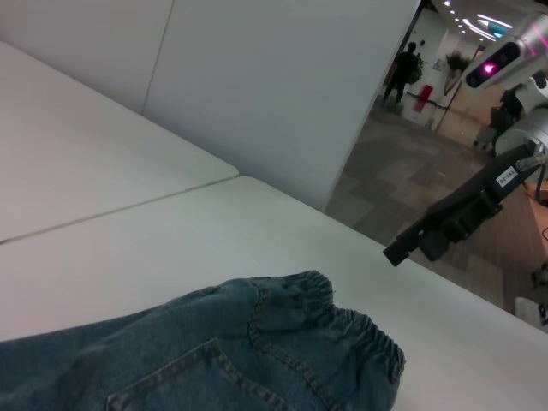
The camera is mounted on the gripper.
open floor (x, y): [402, 163]
